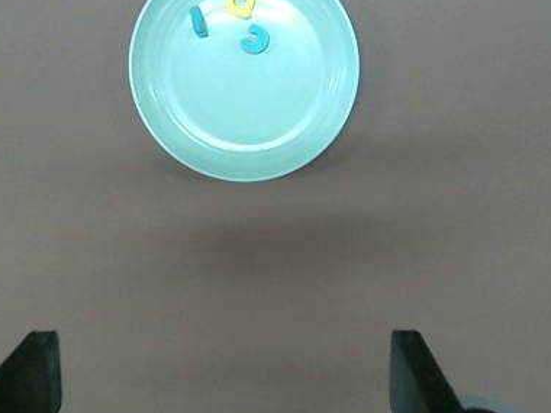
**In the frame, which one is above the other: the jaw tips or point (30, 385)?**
the jaw tips

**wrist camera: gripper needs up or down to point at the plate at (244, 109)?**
up

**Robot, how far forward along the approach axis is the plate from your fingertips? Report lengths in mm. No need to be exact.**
347 mm

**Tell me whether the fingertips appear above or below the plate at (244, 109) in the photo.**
below

